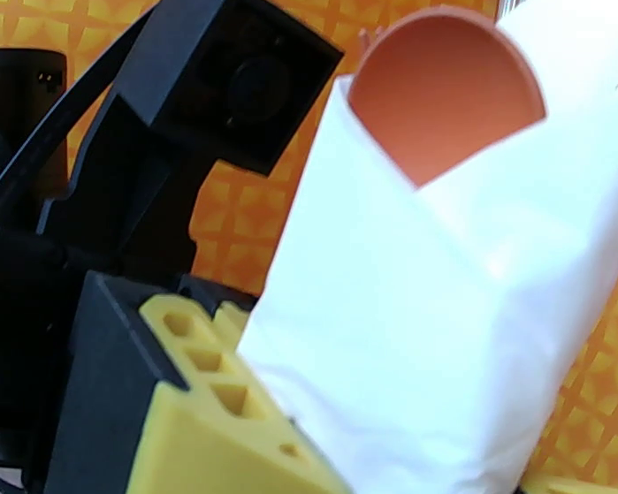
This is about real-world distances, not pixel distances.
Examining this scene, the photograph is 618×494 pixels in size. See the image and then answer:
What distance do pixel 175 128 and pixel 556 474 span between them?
0.732 metres

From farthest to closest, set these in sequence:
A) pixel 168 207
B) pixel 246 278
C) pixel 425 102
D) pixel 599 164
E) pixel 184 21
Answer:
pixel 246 278, pixel 168 207, pixel 184 21, pixel 425 102, pixel 599 164

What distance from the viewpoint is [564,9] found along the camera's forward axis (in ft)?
0.319

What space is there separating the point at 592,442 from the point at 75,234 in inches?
27.42

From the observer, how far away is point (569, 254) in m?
0.080

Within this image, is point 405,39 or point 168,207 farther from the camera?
point 168,207

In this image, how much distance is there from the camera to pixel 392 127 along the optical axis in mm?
103

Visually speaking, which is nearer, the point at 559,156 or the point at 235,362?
the point at 559,156

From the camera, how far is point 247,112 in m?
0.142

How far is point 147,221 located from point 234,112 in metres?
0.042

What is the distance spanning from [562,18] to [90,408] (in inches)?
4.56

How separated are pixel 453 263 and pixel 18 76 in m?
0.170

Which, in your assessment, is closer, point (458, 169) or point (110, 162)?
point (458, 169)

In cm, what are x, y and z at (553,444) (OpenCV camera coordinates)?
(33.0, 26.0, 69.6)

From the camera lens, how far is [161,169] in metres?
0.157

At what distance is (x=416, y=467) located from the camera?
8.6 centimetres

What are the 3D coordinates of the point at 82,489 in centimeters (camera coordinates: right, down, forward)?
(-4.2, 4.8, 10.3)

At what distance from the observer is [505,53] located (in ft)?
0.285

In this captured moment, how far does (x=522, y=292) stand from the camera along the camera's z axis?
3.17 inches

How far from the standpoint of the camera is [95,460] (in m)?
0.102

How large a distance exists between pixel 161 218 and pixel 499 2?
0.808 m

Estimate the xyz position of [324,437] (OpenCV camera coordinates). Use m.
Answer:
(0.003, 0.033, 0.099)

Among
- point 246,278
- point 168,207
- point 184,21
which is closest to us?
point 184,21
